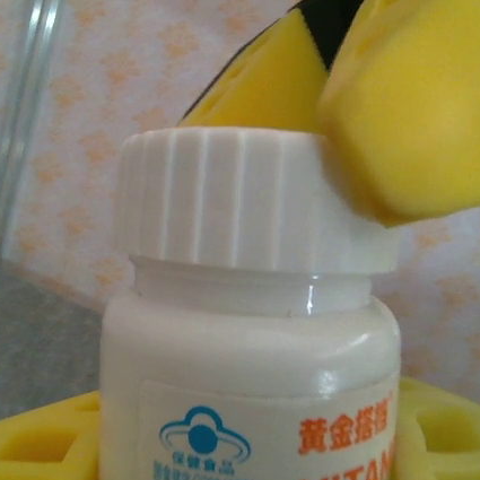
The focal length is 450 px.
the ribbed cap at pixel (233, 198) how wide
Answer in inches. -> About 0.7 inches across.
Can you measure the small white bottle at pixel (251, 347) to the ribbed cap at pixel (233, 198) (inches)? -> I'd say 0.7 inches.
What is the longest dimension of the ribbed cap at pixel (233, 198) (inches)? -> Somewhere around 1.2 inches.
